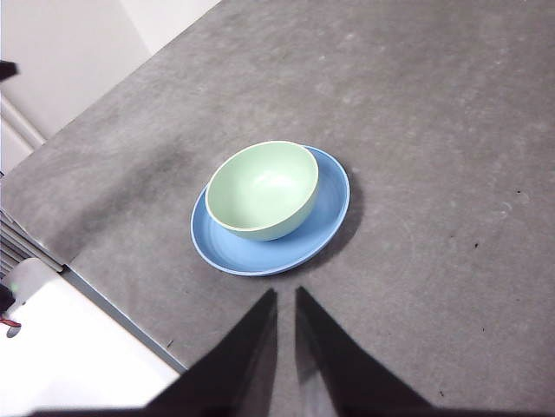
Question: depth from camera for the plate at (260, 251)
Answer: around 44.9 centimeters

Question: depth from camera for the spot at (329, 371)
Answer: around 7.6 centimeters

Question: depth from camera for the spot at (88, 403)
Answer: around 39.6 centimeters

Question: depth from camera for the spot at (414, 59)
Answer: around 60.4 centimeters

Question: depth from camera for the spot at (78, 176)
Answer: around 65.7 centimeters

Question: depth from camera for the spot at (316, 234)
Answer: around 44.1 centimeters

